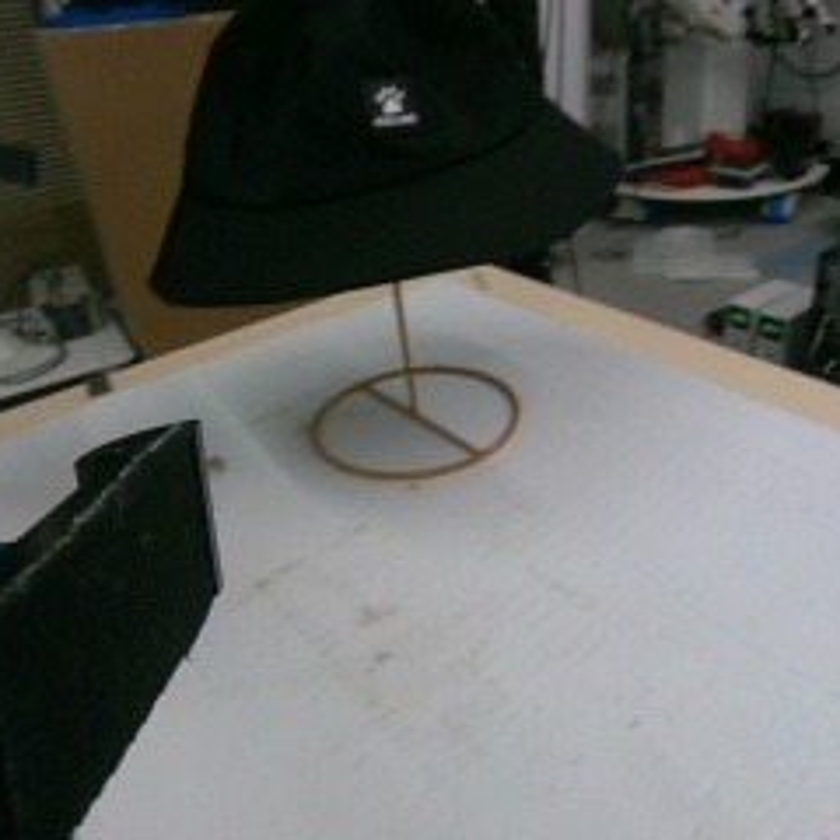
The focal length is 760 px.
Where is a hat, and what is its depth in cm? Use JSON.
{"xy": [390, 166], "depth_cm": 41.5}
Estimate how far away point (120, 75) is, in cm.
176.4
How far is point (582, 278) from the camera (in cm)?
264.1
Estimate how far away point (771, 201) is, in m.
3.002
